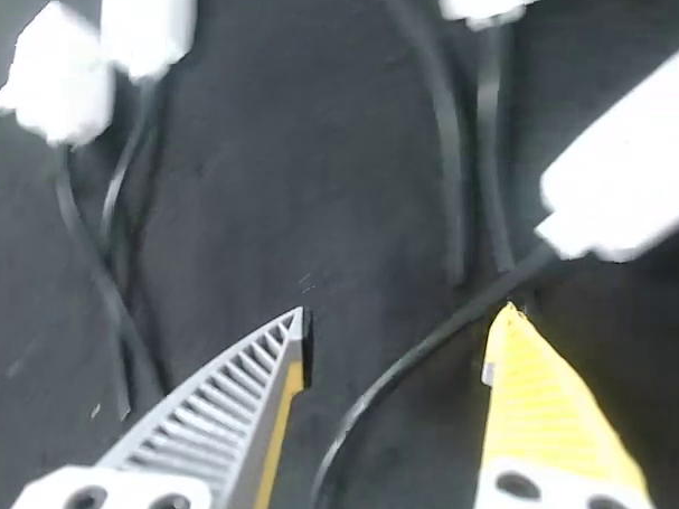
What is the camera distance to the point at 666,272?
5.19 inches

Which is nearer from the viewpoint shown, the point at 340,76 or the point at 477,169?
the point at 477,169

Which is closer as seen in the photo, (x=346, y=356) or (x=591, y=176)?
(x=591, y=176)

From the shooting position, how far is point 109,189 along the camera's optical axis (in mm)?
205

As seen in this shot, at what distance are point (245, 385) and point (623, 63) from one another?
0.447 ft

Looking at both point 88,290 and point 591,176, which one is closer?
point 591,176

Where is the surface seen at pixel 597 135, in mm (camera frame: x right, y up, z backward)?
(66, 30, -130)

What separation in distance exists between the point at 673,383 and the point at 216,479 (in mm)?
112

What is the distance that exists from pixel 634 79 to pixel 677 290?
60mm

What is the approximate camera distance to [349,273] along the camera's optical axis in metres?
0.162

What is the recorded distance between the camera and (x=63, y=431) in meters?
0.190

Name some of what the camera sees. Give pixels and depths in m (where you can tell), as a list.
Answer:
- black cord (413, 358)
- white plug (635, 175): 0.123 m

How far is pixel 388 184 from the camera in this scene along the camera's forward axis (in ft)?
0.538

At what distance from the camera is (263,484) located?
0.294ft

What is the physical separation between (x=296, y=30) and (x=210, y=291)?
0.334ft

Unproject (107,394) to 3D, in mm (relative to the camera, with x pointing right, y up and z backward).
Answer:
(-84, -51, -186)

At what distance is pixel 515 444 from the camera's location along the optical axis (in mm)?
85

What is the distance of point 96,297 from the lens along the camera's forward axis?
7.78 inches
